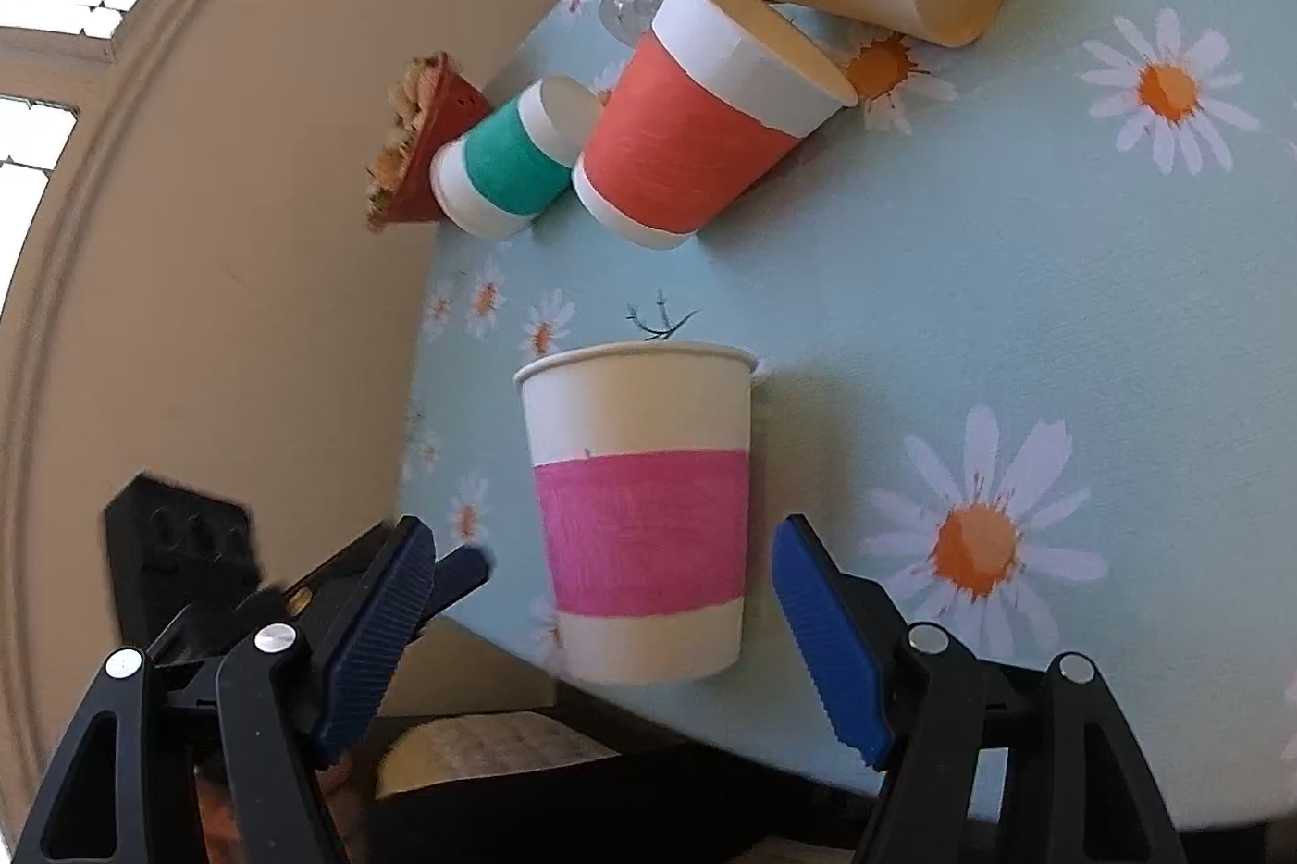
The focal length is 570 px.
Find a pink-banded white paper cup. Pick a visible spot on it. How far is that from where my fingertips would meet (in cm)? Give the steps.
Where the fingertips would meet: at (601, 539), depth ≈ 12.9 cm
Pink-banded white paper cup: at (637, 430), depth ≈ 14.4 cm
Ahead = object depth − fingertip depth = 14.4 − 12.9 = 1.5 cm
Right of the fingertips ≈ 0.9 cm
Down from the fingertips ≈ -2.4 cm
Distance = √(ahead² + right² + down²) = √(1.5² + 0.9² + (-2.4)²) = 3.0 cm
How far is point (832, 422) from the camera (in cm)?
15.7
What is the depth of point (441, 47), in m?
0.898
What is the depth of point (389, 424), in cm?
75.9
